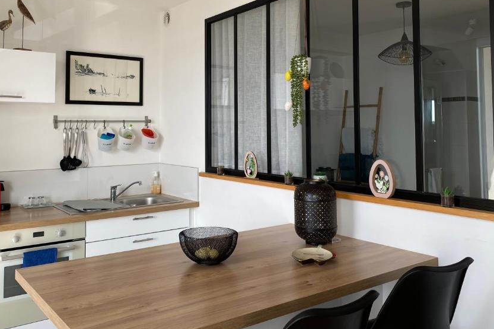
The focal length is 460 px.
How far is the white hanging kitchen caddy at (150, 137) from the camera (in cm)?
412.1
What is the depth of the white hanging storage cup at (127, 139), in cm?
402.7
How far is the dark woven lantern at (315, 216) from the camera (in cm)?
225.2
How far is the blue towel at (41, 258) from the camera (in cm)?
294.7
